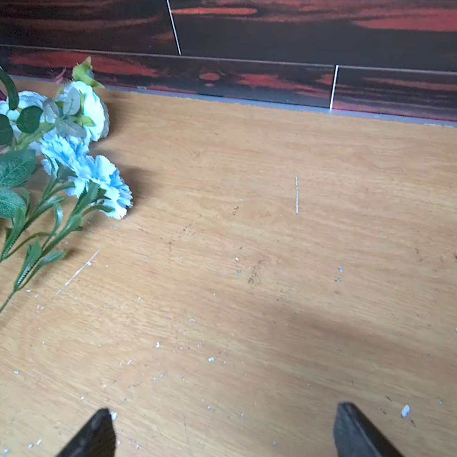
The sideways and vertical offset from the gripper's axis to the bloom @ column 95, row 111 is 166 mm to the left and 57 mm up.
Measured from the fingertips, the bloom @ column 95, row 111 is 412 mm away.
